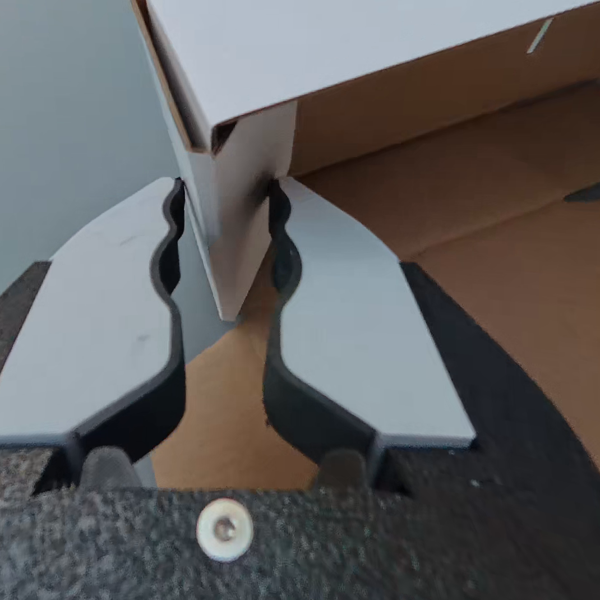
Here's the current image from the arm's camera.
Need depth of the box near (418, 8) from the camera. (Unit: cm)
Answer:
9.2
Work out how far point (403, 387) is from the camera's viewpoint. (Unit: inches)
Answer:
3.0
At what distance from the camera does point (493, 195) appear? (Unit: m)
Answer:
0.208
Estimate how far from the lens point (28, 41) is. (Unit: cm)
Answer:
19.0
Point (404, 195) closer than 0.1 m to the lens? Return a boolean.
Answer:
false
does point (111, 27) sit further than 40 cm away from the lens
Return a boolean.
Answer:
false
